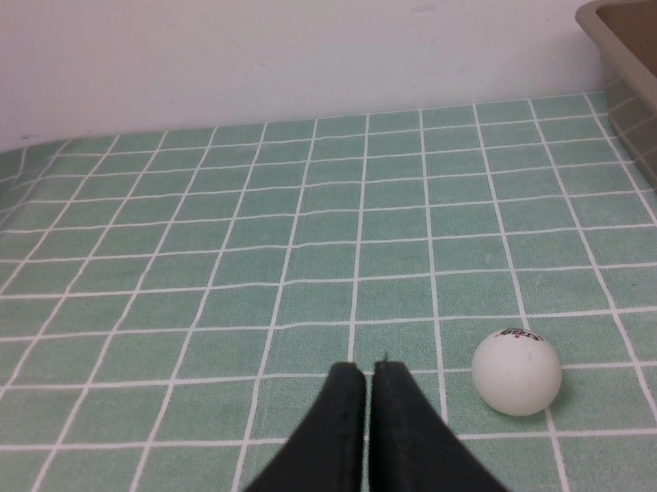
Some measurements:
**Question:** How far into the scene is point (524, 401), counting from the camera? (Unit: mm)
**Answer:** around 264 millimetres

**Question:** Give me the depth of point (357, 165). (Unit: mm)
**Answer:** around 475 millimetres

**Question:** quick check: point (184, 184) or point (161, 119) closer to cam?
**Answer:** point (184, 184)

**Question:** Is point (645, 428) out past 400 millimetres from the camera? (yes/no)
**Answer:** no

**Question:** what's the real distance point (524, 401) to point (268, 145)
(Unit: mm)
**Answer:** around 322 millimetres

